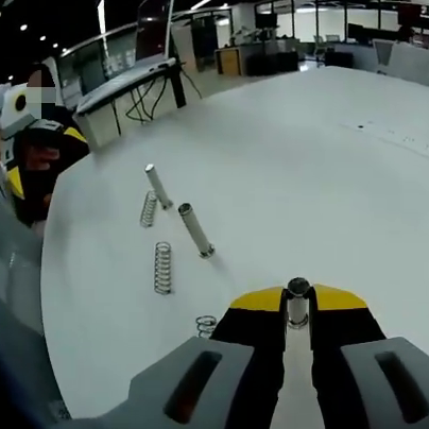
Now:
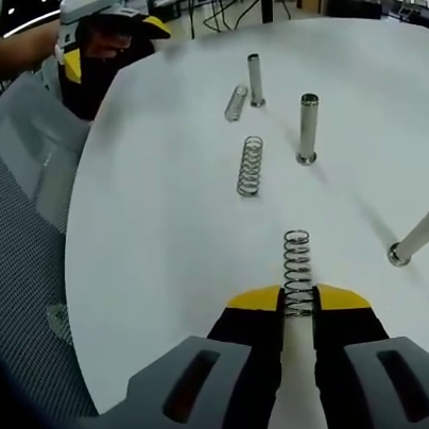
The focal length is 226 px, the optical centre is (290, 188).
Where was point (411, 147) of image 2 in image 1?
[304, 210]
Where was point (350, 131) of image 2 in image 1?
[244, 213]
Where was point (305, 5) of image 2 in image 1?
[225, 70]
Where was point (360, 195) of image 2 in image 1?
[254, 274]
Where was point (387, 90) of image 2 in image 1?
[282, 157]
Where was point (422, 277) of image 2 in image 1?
hidden
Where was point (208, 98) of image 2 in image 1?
[129, 205]
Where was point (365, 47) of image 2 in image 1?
[267, 113]
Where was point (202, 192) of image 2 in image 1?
[133, 295]
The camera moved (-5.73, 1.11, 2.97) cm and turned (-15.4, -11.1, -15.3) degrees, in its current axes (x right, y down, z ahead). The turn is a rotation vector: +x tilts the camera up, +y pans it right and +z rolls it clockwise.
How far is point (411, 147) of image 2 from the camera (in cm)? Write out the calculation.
Match in image 1: (304, 210)
Lens distortion: too large to triangulate
Estimated depth ≈ 19.5 cm
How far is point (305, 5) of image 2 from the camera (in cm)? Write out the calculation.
Match in image 1: (225, 70)
Lens distortion: too large to triangulate
Estimated depth ≈ 361.0 cm
